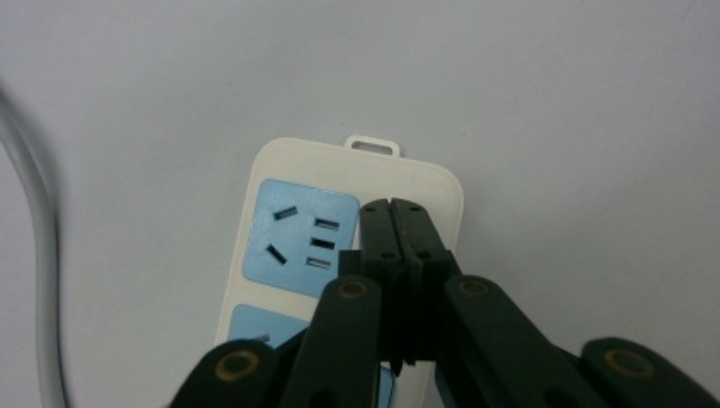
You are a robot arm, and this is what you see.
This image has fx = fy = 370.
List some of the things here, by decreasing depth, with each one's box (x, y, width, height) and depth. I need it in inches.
- grey cable: [0, 94, 66, 314], 6.4 in
- white power strip: [216, 136, 248, 272], 4.8 in

